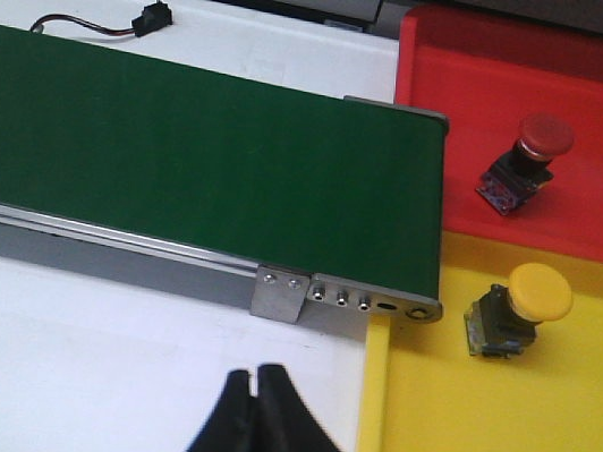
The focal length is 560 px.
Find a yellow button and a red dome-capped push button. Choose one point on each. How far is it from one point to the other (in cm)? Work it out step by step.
Yellow button: pixel (541, 295), depth ≈ 33.1 cm
Red dome-capped push button: pixel (545, 135), depth ≈ 39.3 cm
Gap in the image plane ≈ 11.3 cm
Depth gap = 39.3 − 33.1 = 6.2 cm
Straight-line distance = √(gap in the image plane² + depth gap²) = √(11.3² + 6.2²) = 12.9 cm
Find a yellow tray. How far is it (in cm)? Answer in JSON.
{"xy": [495, 450], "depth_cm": 35.8}
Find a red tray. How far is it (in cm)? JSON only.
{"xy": [487, 70], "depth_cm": 54.0}
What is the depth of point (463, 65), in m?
0.541
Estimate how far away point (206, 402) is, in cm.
36.0
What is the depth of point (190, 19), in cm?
54.3
